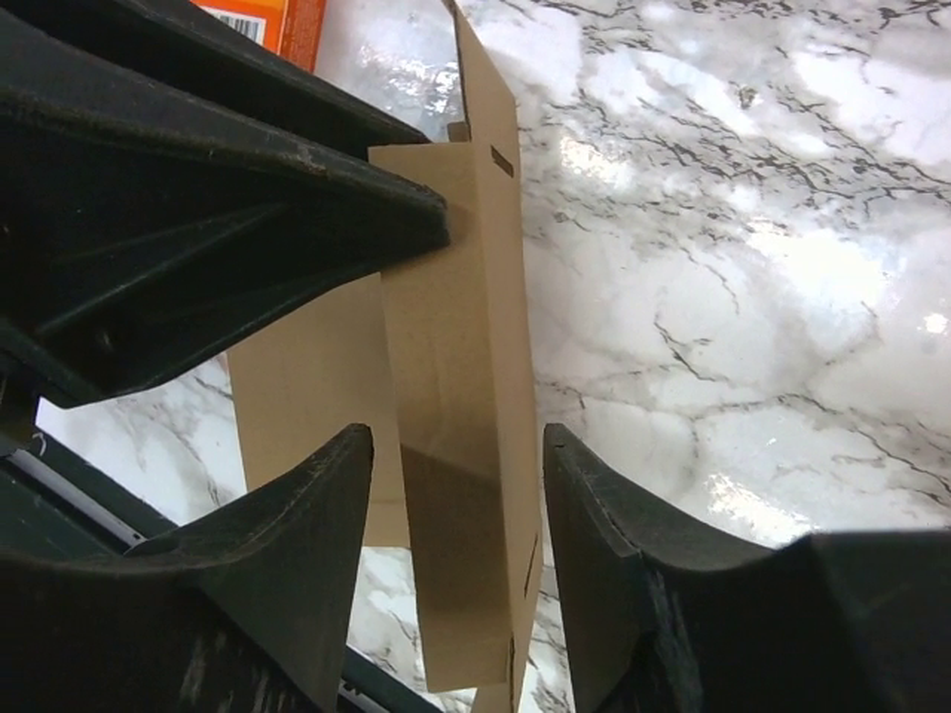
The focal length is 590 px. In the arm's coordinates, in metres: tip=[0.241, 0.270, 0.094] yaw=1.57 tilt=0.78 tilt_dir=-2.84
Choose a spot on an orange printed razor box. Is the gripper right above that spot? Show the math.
Orange printed razor box: at (283, 25)
Where the gripper would land: (455, 436)
Gap right in the image ≈ -0.077 m
Gap up in the image ≈ 0.128 m
Image right, in the arm's axes = (cos(yaw), sin(yaw)) = (cos(1.57), sin(1.57)) = (0.001, 1.000)
Image up, in the arm's axes = (-sin(yaw), cos(yaw)) = (-1.000, 0.001)
Move = gap right × image right + gap up × image up = -0.077 × (0.001, 1.000) + 0.128 × (-1.000, 0.001) = (-0.128, -0.077) m
Target = tip + move = (0.241, 0.270) + (-0.128, -0.077) = (0.113, 0.193) m
Length of the move = √((-0.128)² + (-0.077)²) = 0.149 m
Lined up (within 0.02 m)? 0.149 ≥ 0.02, so no
